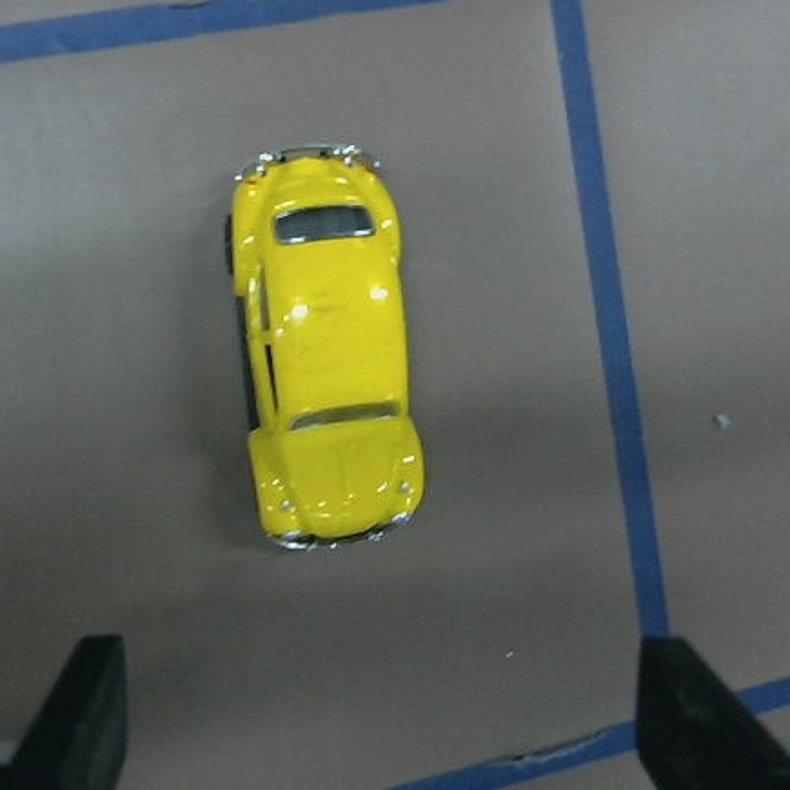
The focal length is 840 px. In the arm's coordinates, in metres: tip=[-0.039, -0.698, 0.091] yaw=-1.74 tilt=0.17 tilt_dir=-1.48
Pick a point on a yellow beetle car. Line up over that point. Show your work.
Yellow beetle car: at (313, 227)
Where the gripper would land: (309, 547)
Gap right in the image ≈ 0.000 m
Gap up in the image ≈ 0.088 m
Image right, in the arm's axes = (cos(yaw), sin(yaw)) = (cos(-1.74), sin(-1.74)) = (-0.168, -0.986)
Image up, in the arm's axes = (-sin(yaw), cos(yaw)) = (0.986, -0.168)
Move = gap right × image right + gap up × image up = 0.000 × (-0.168, -0.986) + 0.088 × (0.986, -0.168) = (0.087, -0.015) m
New position = tip + move = (-0.039, -0.698) + (0.087, -0.015) = (0.048, -0.713) m
Length of the move = √(0.087² + (-0.015)²) = 0.088 m
Lined up already (within 0.02 m)? 0.088 ≥ 0.02, so no
